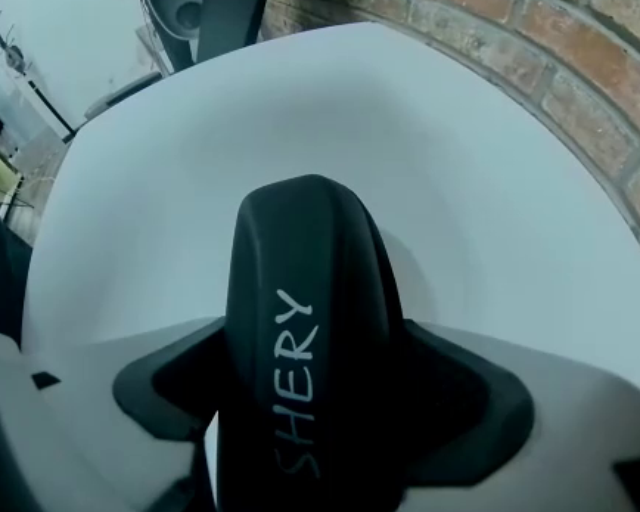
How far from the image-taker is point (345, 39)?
249 mm

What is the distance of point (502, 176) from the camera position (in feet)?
0.50

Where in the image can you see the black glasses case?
(305, 325)

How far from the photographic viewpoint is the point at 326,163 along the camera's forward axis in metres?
0.17

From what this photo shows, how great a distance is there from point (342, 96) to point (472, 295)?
0.710ft

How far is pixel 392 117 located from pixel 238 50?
0.961 feet

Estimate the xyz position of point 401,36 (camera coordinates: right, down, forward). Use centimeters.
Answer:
(14.4, -36.0, 24.9)

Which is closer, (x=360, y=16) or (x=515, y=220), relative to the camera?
(x=515, y=220)

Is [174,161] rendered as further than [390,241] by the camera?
Yes

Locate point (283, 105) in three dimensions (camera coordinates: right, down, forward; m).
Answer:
(-0.038, -0.154, 0.194)

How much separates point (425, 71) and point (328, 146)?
7.54 inches

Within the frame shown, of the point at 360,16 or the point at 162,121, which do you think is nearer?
the point at 162,121

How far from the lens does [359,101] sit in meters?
0.19

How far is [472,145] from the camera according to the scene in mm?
164

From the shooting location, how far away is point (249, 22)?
297 millimetres

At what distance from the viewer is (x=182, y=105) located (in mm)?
208

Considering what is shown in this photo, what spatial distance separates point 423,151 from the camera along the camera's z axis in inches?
6.50

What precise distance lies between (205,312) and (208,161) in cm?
12.9
